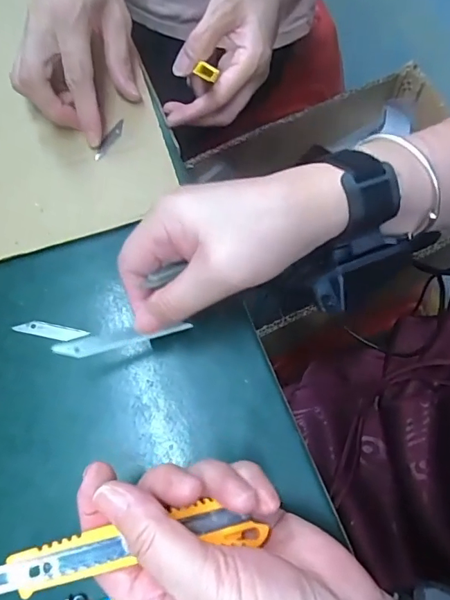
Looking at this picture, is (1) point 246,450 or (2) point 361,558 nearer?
(1) point 246,450

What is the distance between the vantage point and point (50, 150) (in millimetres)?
360

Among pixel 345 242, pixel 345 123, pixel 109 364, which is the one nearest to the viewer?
pixel 345 242

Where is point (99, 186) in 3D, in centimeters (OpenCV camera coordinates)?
(-9.4, -8.4, 34.5)

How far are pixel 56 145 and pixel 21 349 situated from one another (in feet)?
0.53

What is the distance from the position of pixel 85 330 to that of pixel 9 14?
366mm

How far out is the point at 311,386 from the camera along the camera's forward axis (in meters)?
0.40

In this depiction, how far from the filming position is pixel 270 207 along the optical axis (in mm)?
239

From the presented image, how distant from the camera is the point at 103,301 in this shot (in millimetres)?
315

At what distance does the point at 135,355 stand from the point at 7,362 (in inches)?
3.29

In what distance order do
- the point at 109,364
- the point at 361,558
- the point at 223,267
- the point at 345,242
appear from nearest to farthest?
the point at 223,267 < the point at 345,242 < the point at 109,364 < the point at 361,558

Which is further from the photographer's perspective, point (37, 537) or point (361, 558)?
point (361, 558)

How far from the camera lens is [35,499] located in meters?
0.27

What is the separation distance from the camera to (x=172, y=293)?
25.9cm

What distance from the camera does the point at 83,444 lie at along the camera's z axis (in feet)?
0.93

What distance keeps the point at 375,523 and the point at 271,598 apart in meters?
0.22

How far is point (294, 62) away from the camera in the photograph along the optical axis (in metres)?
0.70

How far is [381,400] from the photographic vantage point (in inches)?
15.31

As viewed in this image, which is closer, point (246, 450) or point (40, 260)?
point (246, 450)

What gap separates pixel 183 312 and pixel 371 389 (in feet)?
0.69

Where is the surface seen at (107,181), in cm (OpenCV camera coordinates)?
(-8.8, -8.9, 34.7)

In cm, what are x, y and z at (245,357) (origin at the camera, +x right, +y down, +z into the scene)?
(1.3, 3.8, 30.2)

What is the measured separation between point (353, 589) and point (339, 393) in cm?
21.1
